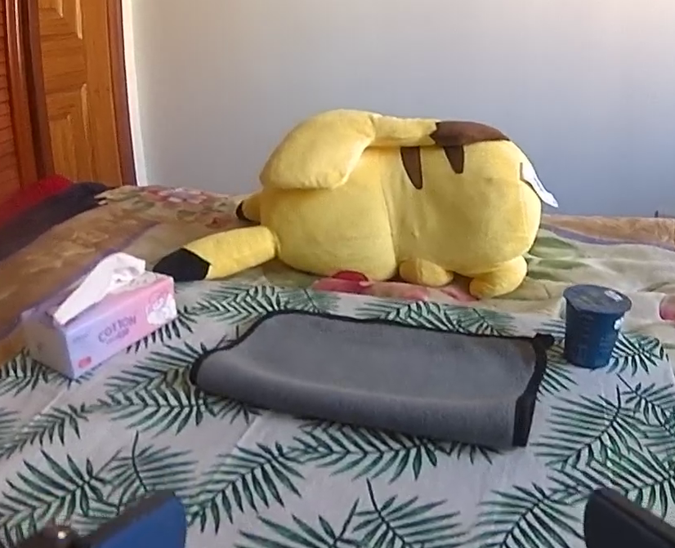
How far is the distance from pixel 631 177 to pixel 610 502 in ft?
5.650

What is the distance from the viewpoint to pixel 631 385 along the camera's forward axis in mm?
517

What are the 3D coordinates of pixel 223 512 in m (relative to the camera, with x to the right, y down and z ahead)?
(-0.080, 0.161, 0.387)

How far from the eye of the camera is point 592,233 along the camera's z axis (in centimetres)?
93.8

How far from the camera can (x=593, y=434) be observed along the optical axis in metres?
0.453

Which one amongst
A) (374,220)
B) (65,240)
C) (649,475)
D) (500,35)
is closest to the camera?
(649,475)

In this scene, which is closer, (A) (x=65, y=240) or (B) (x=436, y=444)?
(B) (x=436, y=444)

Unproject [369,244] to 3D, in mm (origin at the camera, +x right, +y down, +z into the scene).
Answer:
(42, -38, 787)

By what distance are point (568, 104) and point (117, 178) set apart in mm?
1489

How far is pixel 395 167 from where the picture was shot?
2.610ft

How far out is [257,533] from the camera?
0.367 meters

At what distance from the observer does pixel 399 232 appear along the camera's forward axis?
2.589ft

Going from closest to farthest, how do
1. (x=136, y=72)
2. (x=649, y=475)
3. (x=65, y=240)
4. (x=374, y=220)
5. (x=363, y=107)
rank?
(x=649, y=475) → (x=374, y=220) → (x=65, y=240) → (x=363, y=107) → (x=136, y=72)

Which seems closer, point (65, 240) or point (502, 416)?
point (502, 416)

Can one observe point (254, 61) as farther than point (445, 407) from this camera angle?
Yes

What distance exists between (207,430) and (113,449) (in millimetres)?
81

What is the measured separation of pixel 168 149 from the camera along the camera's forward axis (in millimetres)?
2102

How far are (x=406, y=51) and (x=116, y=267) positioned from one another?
1343 mm

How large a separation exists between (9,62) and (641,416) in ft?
3.691

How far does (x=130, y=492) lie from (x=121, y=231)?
0.648 meters

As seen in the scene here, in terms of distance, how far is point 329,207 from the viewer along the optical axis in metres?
0.784

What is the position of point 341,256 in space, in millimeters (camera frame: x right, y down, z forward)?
(5, -24, 793)

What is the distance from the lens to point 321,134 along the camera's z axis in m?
0.788
